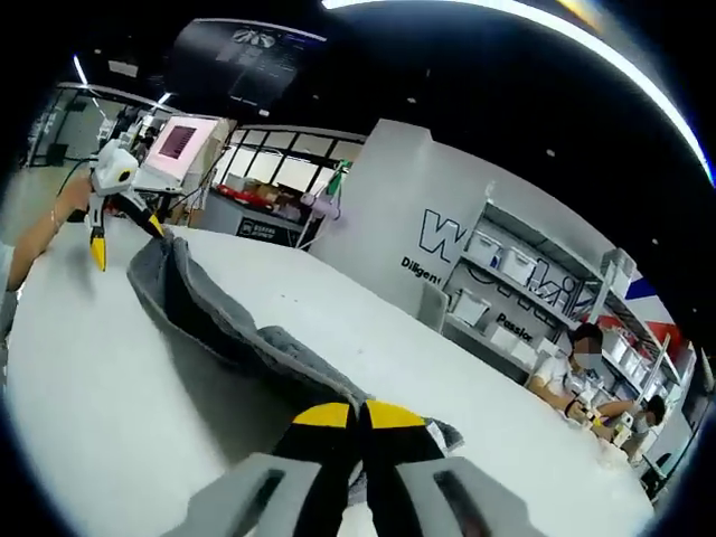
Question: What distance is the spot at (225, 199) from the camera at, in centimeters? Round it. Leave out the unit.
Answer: 206

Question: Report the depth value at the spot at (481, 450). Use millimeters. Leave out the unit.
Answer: 307

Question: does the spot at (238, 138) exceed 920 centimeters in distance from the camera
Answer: No.

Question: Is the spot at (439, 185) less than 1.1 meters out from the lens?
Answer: No.

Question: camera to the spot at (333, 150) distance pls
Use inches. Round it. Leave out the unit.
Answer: 139

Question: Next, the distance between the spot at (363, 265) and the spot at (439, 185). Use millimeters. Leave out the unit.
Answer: 1334

